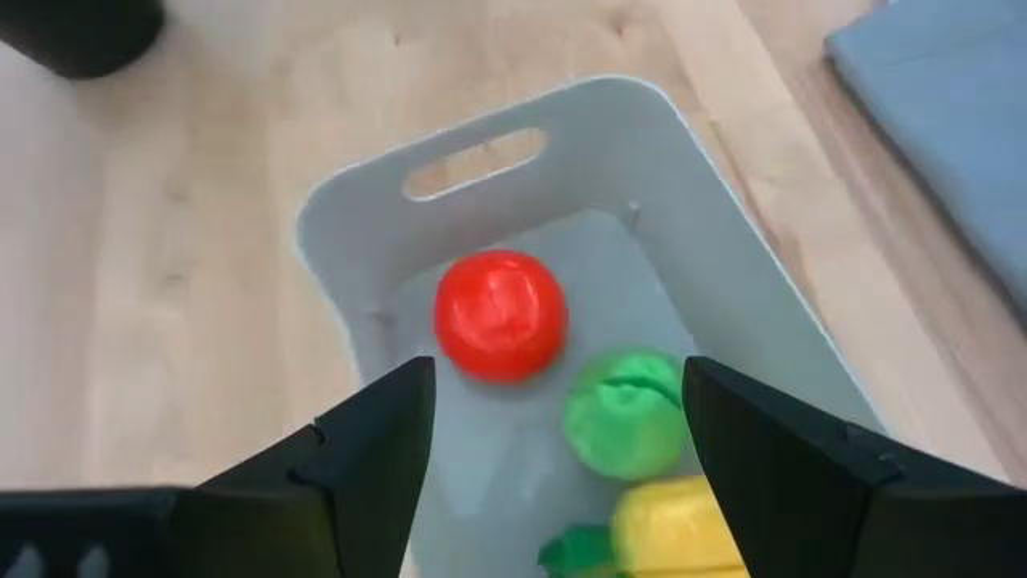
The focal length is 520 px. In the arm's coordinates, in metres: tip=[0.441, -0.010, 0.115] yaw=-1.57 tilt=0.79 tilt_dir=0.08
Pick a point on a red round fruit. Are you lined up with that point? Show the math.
Red round fruit: pixel (501, 304)
Spot straight below the gripper: (565, 447)
Offset right in the image: about -0.022 m
Offset up in the image: about 0.050 m
Image right, in the arm's axes = (cos(yaw), sin(yaw)) = (cos(-1.57), sin(-1.57)) = (0.001, -1.000)
Image up, in the arm's axes = (-sin(yaw), cos(yaw)) = (1.000, 0.001)
Move = offset right * image right + offset up * image up = -0.022 * (0.001, -1.000) + 0.050 * (1.000, 0.001) = (0.050, 0.022) m
Target = tip + move = (0.441, -0.010) + (0.050, 0.022) = (0.491, 0.012) m
Distance to move = sqrt(0.050^2 + 0.022^2) = 0.055 m
Lined up (within 0.02 m)? 0.055 >= 0.02, so no
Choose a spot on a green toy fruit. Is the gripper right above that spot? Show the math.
Green toy fruit: pixel (626, 426)
Spot straight below the gripper: (565, 447)
Offset right in the image: about 0.019 m
Offset up in the image: about 0.003 m
Image right, in the arm's axes = (cos(yaw), sin(yaw)) = (cos(-1.57), sin(-1.57)) = (0.001, -1.000)
Image up, in the arm's axes = (-sin(yaw), cos(yaw)) = (1.000, 0.001)
Move = offset right * image right + offset up * image up = 0.019 * (0.001, -1.000) + 0.003 * (1.000, 0.001) = (0.003, -0.019) m
Target = tip + move = (0.441, -0.010) + (0.003, -0.019) = (0.444, -0.029) m
Distance to move = sqrt(0.003^2 + (-0.019)^2) = 0.019 m
Lined up (within 0.02 m)? 0.019 < 0.02, so yes
